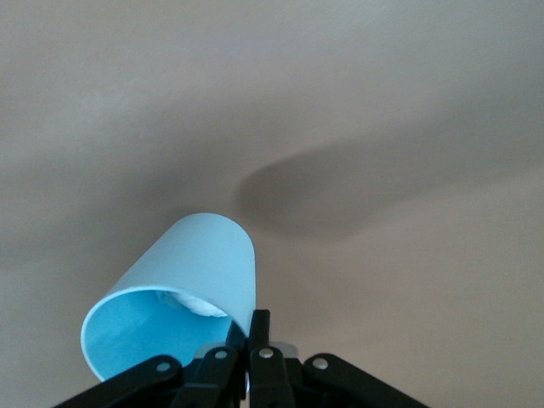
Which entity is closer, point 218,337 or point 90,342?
point 90,342

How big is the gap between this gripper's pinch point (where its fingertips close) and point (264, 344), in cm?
3.9

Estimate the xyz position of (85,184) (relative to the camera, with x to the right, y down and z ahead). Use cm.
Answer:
(-14.5, -1.6, 25.0)

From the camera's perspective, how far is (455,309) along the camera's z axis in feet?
0.938

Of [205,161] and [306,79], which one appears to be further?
[205,161]

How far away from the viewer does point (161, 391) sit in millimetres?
103

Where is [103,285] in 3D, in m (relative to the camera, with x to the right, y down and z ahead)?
(-0.151, 0.071, 0.289)

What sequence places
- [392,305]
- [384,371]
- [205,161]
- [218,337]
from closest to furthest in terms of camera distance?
[218,337] < [205,161] < [392,305] < [384,371]

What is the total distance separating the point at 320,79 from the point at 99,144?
0.162m

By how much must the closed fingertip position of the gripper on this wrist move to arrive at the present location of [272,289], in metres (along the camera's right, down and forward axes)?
(0.009, 0.013, 0.122)

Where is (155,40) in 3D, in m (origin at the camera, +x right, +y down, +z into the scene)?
(-0.075, -0.105, 0.207)

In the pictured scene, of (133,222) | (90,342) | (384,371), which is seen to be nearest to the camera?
(90,342)

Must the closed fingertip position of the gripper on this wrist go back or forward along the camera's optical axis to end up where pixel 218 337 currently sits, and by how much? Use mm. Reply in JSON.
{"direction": "forward", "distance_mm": 36}

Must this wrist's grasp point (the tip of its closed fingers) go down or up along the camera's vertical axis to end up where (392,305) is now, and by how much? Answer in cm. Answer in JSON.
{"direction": "down", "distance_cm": 2.8}

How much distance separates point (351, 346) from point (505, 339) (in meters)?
0.139

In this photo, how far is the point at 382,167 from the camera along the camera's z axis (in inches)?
9.30

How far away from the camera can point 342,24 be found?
20.0cm

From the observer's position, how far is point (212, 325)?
20.8 centimetres

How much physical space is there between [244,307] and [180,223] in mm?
86

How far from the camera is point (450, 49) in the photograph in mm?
203

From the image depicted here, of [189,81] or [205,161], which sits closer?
[189,81]

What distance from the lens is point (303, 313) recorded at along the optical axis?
296mm

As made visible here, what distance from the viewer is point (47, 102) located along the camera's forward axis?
0.739 ft

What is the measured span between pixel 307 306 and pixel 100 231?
186 mm

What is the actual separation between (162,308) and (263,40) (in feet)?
0.586

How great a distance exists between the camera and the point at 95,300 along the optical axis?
0.296 m

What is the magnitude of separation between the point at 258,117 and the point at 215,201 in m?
0.072
